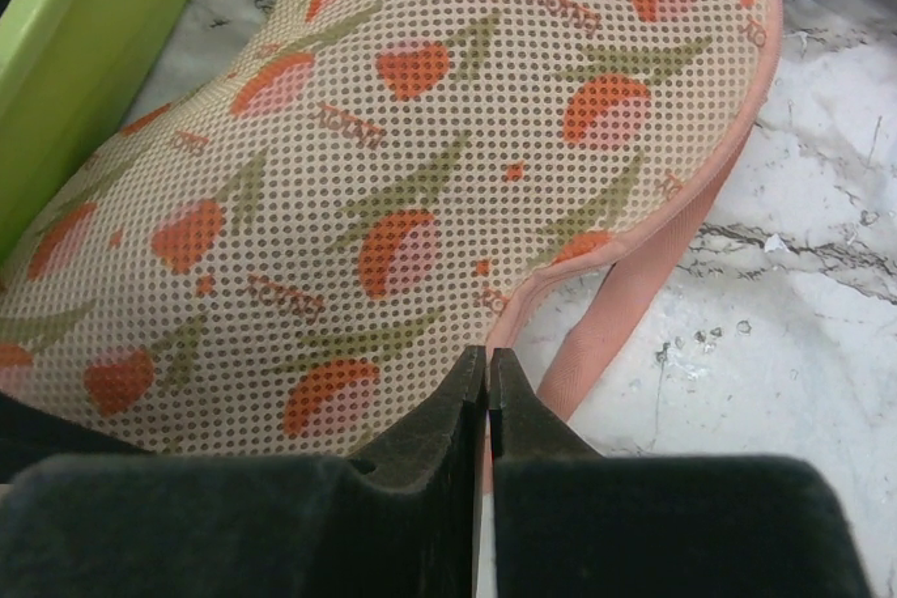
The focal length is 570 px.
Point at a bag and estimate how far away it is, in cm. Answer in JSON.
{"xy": [462, 140], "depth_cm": 16.7}
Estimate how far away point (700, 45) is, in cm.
17.5
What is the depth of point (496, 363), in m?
0.128
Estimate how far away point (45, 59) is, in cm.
16.1
